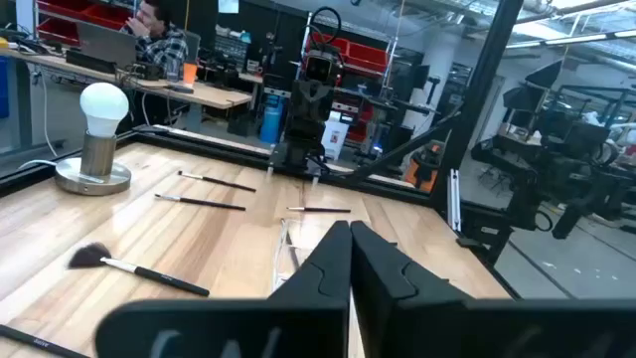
Query: What planar move lines the claw up with the makeup brush at pixel [91, 257], no forward motion? [centimeters] Answer in a sentence.
Result: Relative to where the gripper currently aims, the makeup brush at pixel [91, 257] lies 26.0 cm to the left and 14.0 cm down.
Query: Distance of the handle at pixel [144, 272] from the lens? [centimeters] Answer in a sentence.
Result: From the lens, the handle at pixel [144, 272] is about 34.1 cm away.
Query: Which direction along the image's vertical axis must the gripper shift to point at the handle at pixel [144, 272]? Answer in a sentence.
Result: To be aimed dead at the handle at pixel [144, 272], I should move in my camera view down.
Query: By how much should the gripper move forward to bring its tips level with the makeup brush at pixel [91, 257]? [centimeters] Answer in a sentence.
Result: Along the gripper's pointing direction, the makeup brush at pixel [91, 257] lies ahead of the fingertips by 20.1 cm.
Query: Tell me if the handle at pixel [144, 272] is further right than the fingers.
Result: no
